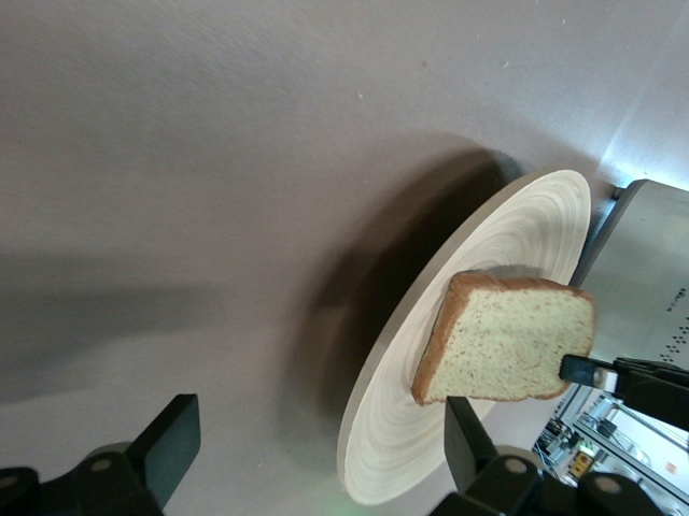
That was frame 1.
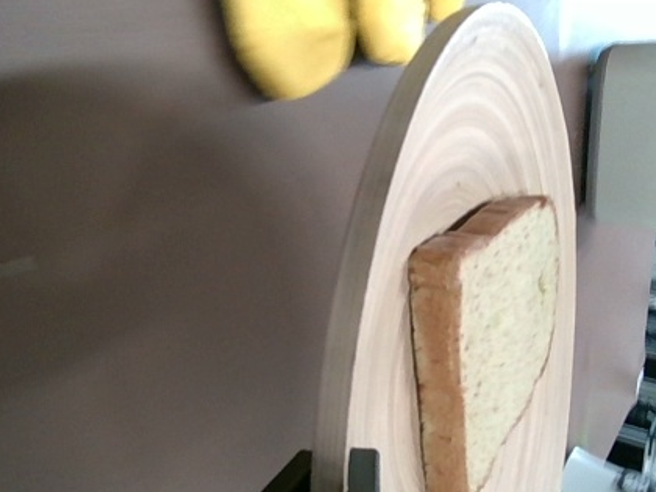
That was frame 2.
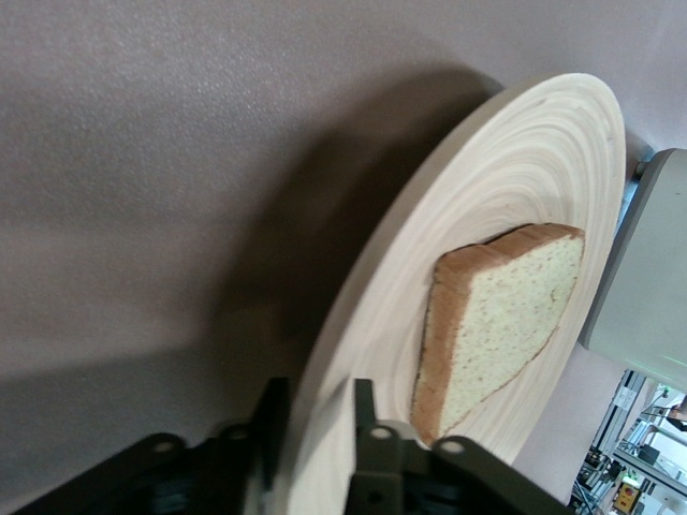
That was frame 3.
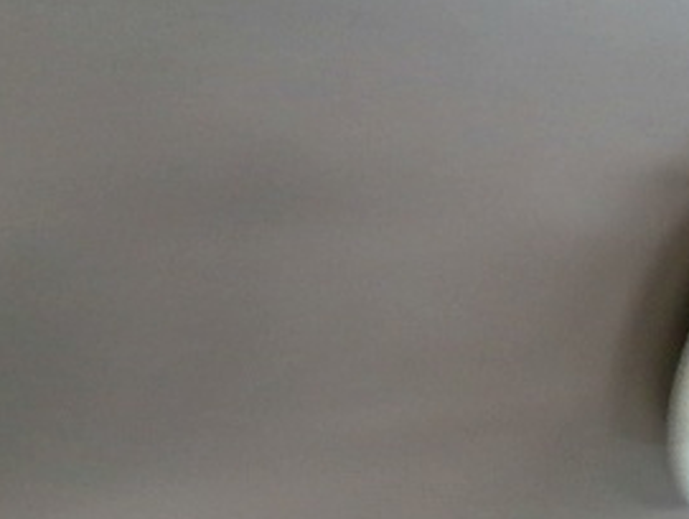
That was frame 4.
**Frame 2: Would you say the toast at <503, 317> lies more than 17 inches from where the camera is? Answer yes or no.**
No.

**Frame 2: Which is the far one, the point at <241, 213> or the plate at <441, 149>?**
The point at <241, 213>.

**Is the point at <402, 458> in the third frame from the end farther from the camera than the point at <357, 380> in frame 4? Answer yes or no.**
No.

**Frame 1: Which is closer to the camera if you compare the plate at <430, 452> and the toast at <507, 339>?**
The toast.

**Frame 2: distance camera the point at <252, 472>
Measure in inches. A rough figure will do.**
14 inches.

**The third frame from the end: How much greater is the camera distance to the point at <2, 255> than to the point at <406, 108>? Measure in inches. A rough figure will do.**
3 inches.

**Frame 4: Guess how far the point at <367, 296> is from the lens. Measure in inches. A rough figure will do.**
20 inches.

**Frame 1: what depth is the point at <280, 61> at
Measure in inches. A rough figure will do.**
6 inches.

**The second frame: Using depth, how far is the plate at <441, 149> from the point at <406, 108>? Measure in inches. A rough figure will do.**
2 inches.

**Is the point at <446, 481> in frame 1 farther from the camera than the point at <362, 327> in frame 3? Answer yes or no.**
Yes.

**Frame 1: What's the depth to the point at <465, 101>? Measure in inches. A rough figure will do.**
10 inches.

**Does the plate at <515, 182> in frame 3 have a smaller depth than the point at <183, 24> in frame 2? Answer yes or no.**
Yes.

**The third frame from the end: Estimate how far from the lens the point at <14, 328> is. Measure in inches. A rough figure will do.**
9 inches.

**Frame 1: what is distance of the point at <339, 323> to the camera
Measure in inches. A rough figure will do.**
10 inches.

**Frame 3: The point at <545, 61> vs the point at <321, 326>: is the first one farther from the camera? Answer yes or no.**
Yes.

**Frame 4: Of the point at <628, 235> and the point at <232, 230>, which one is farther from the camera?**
The point at <628, 235>.

